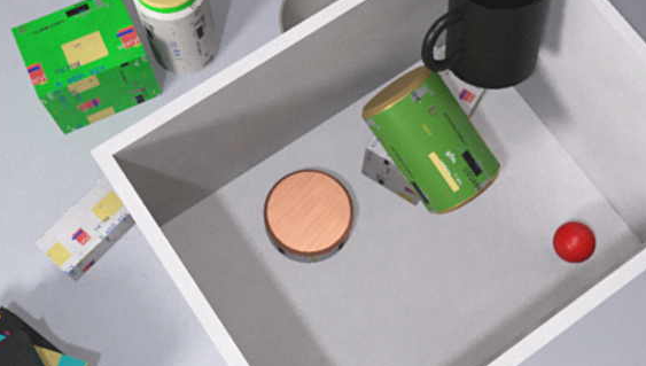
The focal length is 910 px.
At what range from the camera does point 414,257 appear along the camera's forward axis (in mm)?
871

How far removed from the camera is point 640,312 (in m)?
0.862

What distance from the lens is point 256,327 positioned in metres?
0.848

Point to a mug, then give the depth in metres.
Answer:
(487, 32), 0.711 metres

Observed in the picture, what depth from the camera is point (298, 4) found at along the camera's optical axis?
0.939 meters

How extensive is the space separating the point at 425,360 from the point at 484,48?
0.298 m

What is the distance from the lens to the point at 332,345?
0.844 metres

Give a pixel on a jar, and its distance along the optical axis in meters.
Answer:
(174,9), 0.796 meters

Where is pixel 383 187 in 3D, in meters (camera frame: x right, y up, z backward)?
(0.060, -0.004, -0.891)

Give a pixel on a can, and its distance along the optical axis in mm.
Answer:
(432, 140), 738 mm

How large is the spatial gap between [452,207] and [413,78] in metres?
0.112

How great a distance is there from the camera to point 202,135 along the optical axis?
0.744 metres

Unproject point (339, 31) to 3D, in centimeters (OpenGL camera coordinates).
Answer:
(1.3, 12.3, -73.2)

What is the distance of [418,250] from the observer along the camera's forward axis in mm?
873

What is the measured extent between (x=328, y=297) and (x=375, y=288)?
45 millimetres

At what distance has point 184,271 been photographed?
2.108ft
